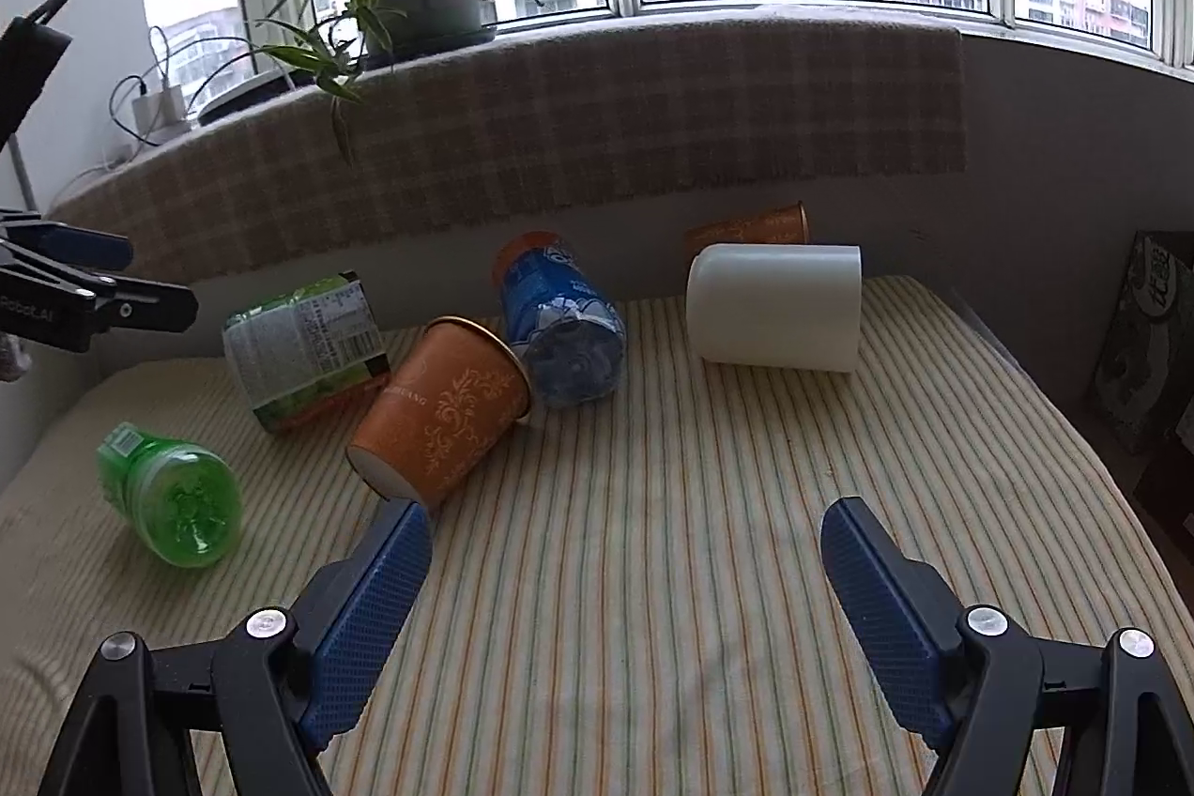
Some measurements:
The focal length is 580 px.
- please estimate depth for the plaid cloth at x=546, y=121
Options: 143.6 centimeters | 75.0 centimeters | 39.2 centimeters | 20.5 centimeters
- 39.2 centimeters
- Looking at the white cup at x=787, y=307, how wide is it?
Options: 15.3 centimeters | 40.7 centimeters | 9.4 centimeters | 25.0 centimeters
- 9.4 centimeters
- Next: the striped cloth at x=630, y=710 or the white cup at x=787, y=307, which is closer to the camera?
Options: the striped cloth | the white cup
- the striped cloth
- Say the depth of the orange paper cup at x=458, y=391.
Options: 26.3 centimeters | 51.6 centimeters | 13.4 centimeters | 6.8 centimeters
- 26.3 centimeters
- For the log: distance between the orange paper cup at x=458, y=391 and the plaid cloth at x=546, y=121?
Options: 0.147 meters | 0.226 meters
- 0.226 meters
